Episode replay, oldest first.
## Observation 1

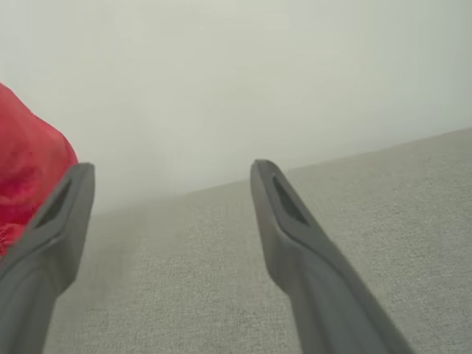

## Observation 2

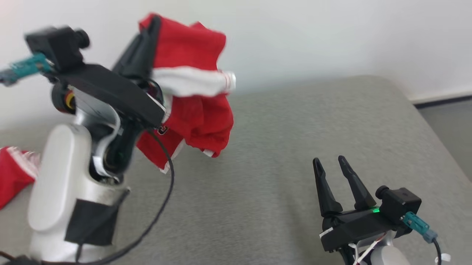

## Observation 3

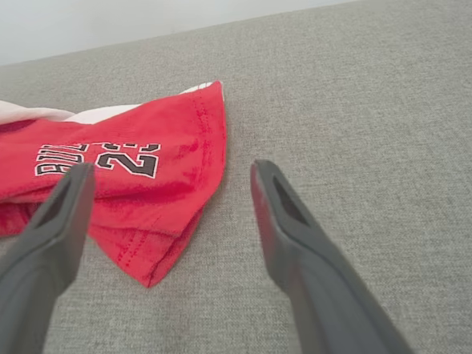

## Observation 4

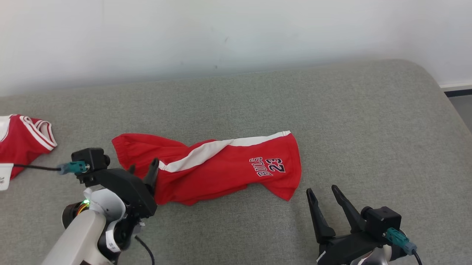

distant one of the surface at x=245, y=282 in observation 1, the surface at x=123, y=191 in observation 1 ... the surface at x=123, y=191 in observation 1
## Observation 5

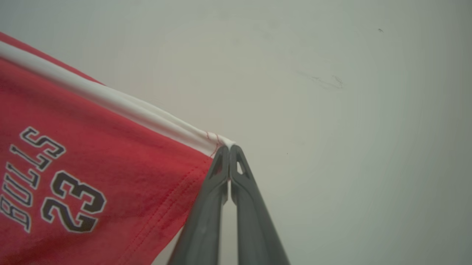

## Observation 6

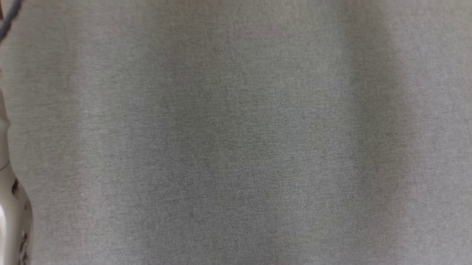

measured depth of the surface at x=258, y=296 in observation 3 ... 17.6 cm
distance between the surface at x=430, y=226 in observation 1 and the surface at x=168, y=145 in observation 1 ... 40.4 cm
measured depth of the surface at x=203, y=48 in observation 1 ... 56.8 cm
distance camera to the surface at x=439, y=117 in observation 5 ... 17.7 cm
